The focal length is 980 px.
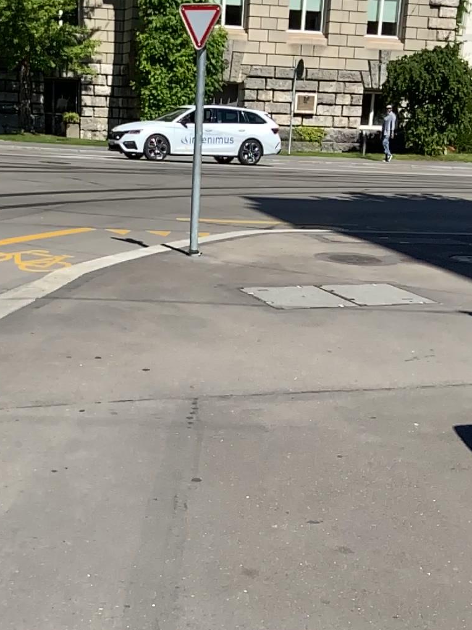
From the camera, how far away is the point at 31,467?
3775 mm

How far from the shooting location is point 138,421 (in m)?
4.31

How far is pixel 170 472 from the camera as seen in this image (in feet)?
12.4

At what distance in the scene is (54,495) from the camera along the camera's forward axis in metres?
3.51

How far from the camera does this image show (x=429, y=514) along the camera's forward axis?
3.57 m

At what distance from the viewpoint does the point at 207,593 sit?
2873mm
